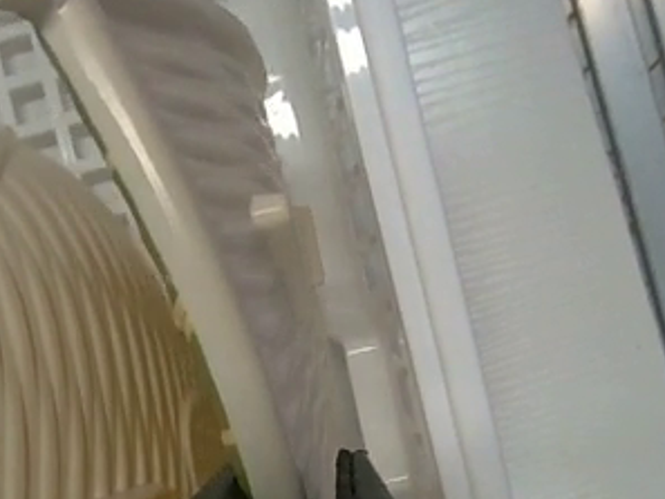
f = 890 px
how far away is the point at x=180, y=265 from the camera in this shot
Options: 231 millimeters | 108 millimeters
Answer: 108 millimeters
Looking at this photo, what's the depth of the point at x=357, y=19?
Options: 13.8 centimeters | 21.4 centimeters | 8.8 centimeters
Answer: 21.4 centimeters
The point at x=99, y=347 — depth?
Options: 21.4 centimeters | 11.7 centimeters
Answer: 21.4 centimeters
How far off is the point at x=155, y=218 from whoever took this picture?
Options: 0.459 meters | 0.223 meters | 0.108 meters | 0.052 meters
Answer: 0.108 meters
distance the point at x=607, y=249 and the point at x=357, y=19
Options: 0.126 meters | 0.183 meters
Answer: 0.183 meters
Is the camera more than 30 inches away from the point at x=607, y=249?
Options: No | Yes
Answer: No
